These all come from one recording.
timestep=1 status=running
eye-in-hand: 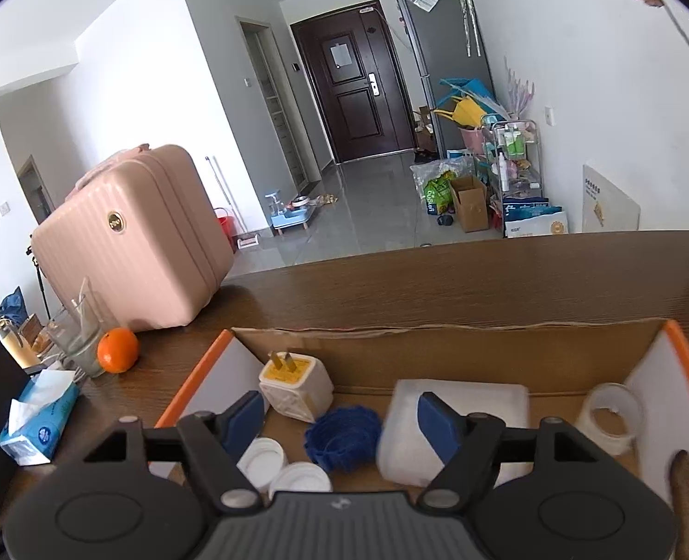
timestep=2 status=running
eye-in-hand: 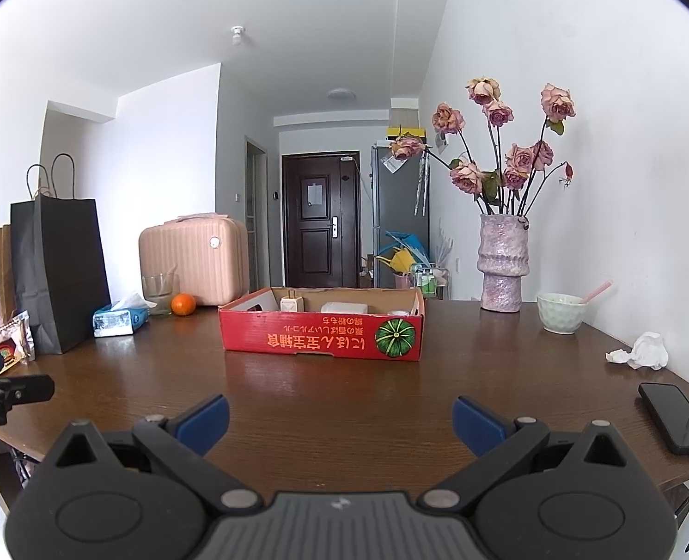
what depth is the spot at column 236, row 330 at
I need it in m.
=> 0.531 metres
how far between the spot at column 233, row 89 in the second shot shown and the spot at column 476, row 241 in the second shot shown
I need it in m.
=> 2.954 metres
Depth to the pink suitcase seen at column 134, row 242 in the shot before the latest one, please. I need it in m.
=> 0.347 metres
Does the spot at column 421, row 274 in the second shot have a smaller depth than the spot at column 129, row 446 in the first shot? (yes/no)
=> no
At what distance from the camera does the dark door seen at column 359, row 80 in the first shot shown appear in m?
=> 3.839 metres
